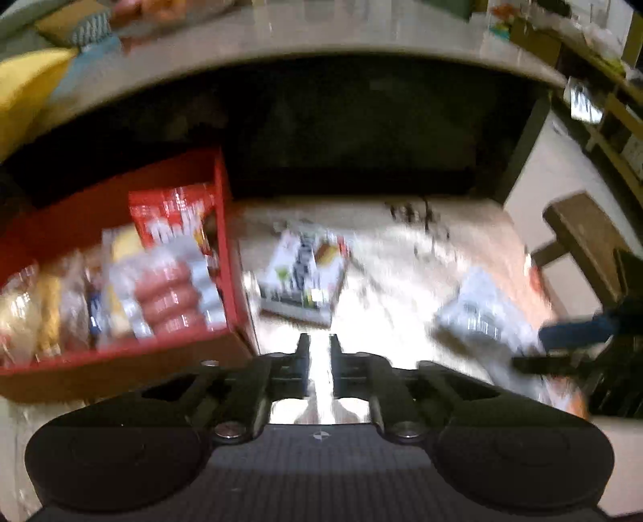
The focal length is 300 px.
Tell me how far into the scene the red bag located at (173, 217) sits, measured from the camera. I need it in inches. 8.9
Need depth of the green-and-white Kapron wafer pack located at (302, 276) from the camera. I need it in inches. 9.0
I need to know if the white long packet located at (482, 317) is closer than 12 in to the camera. Yes
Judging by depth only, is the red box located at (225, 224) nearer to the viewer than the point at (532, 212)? Yes
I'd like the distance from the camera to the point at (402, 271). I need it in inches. 9.7
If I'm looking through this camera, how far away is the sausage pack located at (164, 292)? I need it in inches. 7.4
